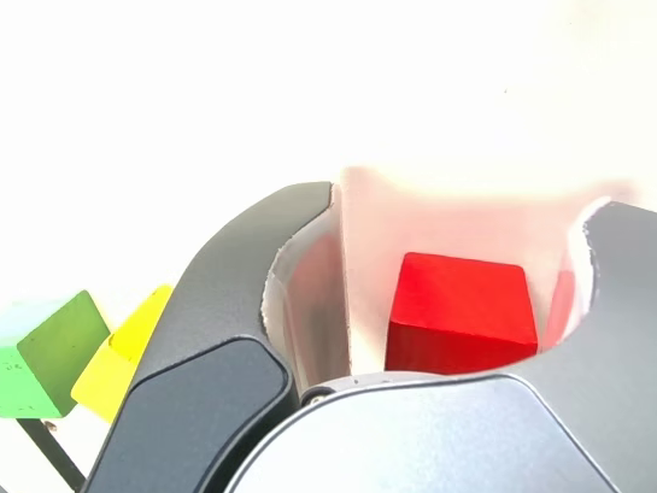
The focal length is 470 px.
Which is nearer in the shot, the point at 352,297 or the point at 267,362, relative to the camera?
the point at 267,362

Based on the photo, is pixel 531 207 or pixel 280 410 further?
pixel 531 207

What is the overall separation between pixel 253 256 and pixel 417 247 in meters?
0.088

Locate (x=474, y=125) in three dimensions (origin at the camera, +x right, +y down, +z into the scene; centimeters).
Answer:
(4.4, -3.6, 13.9)

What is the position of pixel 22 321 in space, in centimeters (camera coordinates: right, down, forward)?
(-12.9, 3.2, 20.0)

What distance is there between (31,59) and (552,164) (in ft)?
0.592

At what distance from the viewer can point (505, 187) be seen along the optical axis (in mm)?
146

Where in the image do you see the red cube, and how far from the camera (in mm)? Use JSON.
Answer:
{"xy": [458, 314], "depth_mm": 134}

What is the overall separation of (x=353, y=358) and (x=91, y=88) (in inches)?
5.62

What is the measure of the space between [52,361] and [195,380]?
0.528 feet

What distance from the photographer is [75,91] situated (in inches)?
6.60

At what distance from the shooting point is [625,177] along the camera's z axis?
136mm

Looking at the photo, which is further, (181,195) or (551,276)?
(181,195)

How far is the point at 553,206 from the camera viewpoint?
0.146 metres

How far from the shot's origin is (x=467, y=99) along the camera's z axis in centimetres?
13.6

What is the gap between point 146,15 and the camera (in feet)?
0.483

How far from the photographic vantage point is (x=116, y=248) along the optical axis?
19.9 cm

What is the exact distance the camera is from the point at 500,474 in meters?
0.050
